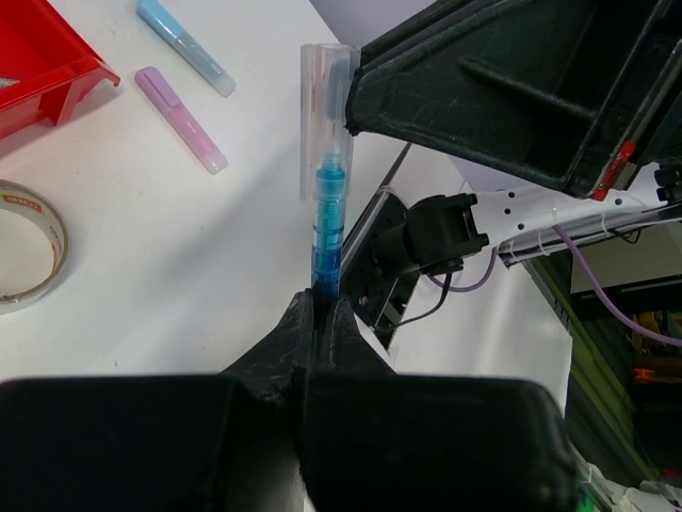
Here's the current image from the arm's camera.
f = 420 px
| the point at (606, 260) vs the point at (390, 306) farther | The point at (606, 260). |
| line length the point at (290, 318) to the point at (359, 93) | 0.063 m. |
| depth at the point at (359, 93) | 0.105 m. |
| the point at (424, 118) z-depth | 0.115 m. |
